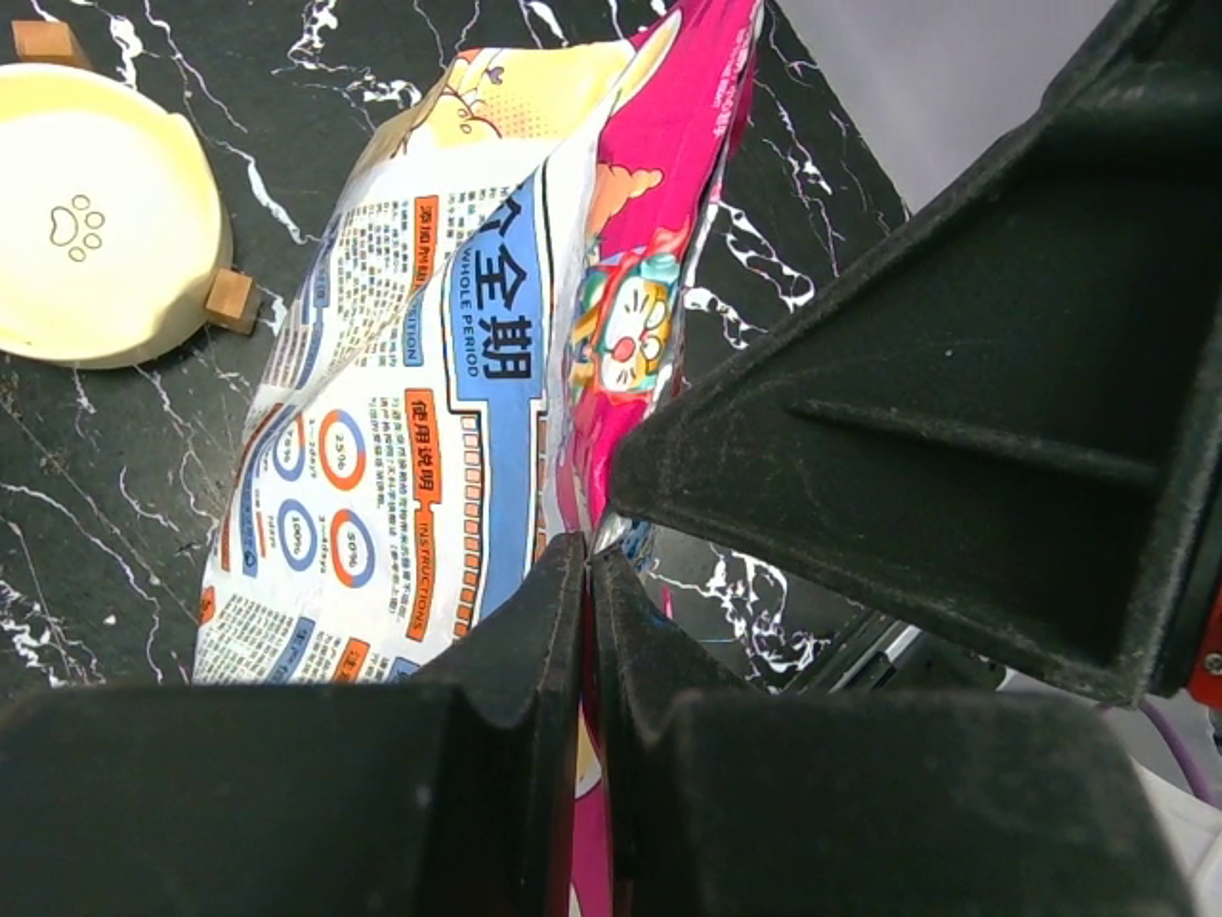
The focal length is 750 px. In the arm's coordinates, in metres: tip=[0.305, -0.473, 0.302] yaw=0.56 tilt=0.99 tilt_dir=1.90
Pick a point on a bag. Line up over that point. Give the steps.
Bag: pixel (440, 344)
Going straight down, the gripper lands at: (587, 555)
Gap right in the picture: about -0.024 m
Gap up in the picture: about 0.050 m
Picture right, in the arm's axes = (cos(yaw), sin(yaw)) = (cos(0.56), sin(0.56)) = (0.847, 0.531)
Picture up, in the arm's axes = (-sin(yaw), cos(yaw)) = (-0.531, 0.847)
Move = gap right * picture right + gap up * picture up = -0.024 * (0.847, 0.531) + 0.050 * (-0.531, 0.847) = (-0.047, 0.030) m
New position = tip + move = (0.305, -0.473) + (-0.047, 0.030) = (0.258, -0.443) m
Distance to move = sqrt((-0.047)^2 + 0.030^2) = 0.056 m
Lined up already (within 0.02 m)? 0.056 >= 0.02, so no
